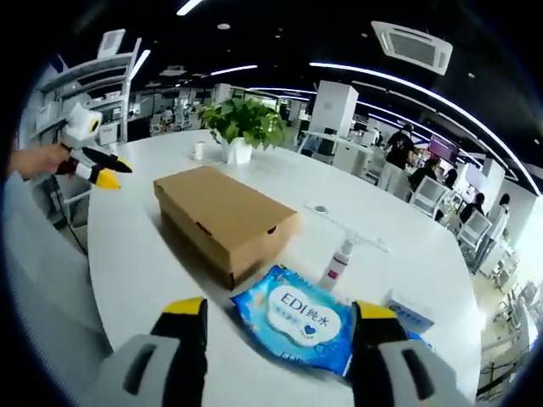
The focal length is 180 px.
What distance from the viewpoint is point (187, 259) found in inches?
11.44

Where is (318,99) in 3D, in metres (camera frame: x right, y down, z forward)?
(1.189, -3.574, 4.442)

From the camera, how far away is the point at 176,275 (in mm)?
257

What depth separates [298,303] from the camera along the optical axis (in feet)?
0.74

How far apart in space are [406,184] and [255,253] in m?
2.77

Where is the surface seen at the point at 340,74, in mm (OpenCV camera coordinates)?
(1690, -3961, 3514)

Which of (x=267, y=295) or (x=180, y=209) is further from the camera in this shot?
(x=180, y=209)

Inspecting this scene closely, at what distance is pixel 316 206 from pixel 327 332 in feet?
1.33

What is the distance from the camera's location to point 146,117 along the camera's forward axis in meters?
1.78

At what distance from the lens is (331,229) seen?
45.7 centimetres

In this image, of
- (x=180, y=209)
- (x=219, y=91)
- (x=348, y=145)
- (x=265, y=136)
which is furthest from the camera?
(x=219, y=91)

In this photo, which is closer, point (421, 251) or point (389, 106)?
point (421, 251)

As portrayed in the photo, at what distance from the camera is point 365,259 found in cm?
37.9

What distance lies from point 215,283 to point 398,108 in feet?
21.89

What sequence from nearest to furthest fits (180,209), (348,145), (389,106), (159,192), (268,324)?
(268,324) < (180,209) < (159,192) < (348,145) < (389,106)

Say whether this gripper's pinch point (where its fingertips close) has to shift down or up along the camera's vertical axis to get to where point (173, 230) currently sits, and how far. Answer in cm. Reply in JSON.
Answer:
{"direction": "up", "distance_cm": 3.0}

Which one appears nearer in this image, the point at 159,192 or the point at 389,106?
the point at 159,192

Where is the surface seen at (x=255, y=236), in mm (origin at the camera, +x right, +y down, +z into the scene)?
(-32, 26, 242)

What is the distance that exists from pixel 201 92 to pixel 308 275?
7212 mm

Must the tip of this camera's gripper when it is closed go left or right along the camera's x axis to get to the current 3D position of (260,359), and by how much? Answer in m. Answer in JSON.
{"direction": "left", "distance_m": 0.035}

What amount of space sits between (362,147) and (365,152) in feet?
1.15

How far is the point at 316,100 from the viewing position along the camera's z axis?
14.720ft

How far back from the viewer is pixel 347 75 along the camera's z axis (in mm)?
3477

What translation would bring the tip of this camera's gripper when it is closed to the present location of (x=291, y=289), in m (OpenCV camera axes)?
(0.007, 0.049, 0.119)

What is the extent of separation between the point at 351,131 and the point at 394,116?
5.826 feet

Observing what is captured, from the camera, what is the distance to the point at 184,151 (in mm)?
851

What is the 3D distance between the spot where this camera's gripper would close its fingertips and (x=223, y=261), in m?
0.14
